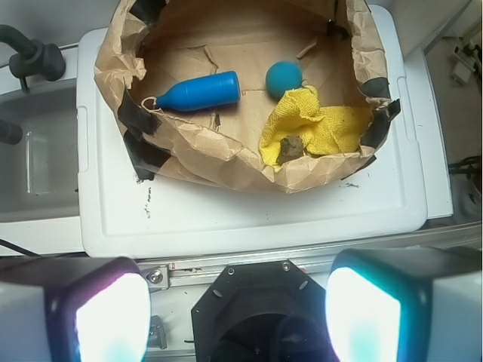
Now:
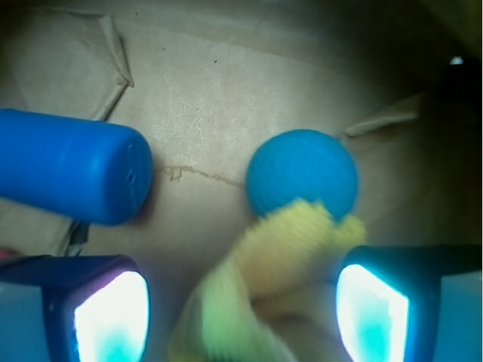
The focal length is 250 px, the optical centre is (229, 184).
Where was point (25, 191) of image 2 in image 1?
[209, 95]
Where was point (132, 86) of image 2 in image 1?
[218, 68]
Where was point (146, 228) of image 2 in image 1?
[239, 113]
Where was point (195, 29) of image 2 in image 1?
[233, 42]
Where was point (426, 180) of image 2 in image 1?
[334, 66]
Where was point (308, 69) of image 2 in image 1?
[277, 43]
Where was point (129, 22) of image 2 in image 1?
[209, 46]
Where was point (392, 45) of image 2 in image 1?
[304, 24]
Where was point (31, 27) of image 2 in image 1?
[171, 57]
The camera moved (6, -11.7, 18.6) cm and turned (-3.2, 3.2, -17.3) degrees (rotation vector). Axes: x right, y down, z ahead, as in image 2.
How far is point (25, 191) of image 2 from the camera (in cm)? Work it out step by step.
In image 1: (209, 95)
Lens distortion: too large to triangulate
Depth ≈ 7.4 cm
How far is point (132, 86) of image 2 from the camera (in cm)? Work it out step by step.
In image 1: (218, 68)
Lens distortion: small
Without the rotation = (218, 68) rotated by (3.2, -3.2, 17.3) degrees = (242, 51)
Disparity in x = 242 − 132 = 110 px
Pixels from centre = 242 − 229 = 13 px
Depth = (focal length × move right − pixels from centre × move ahead) ÷ disparity = (250 × 6 − 13 × 18.6) ÷ 110 = (1500 − 241.8) ÷ 110 = 1258.2 ÷ 110 = 11.4 cm
